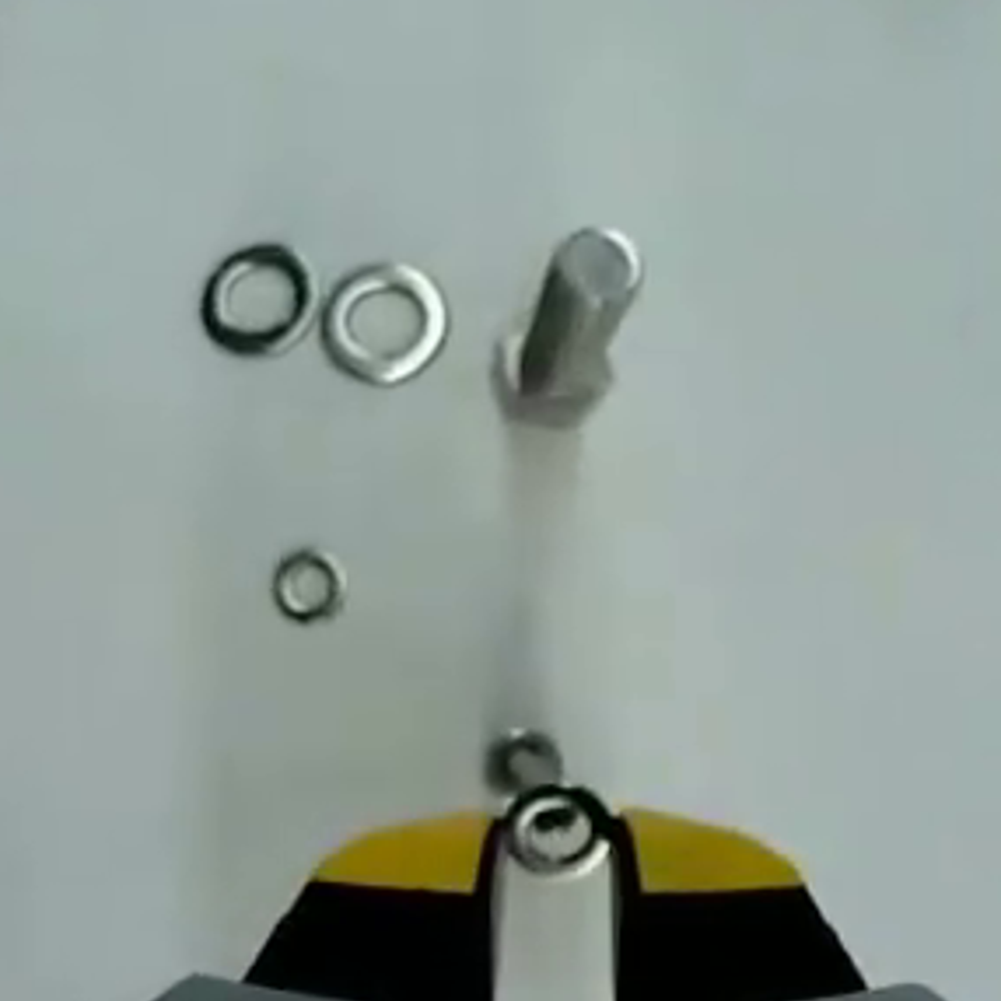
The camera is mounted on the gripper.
What's the grasp width for the small washer seen at (x=379, y=281)? [centimeters]
=> Somewhere near 3.5 cm.
Work out how far the small washer seen at (x=379, y=281) is from the camera's viewpoint. [centimeters]
=> I'd say 20.5 cm.
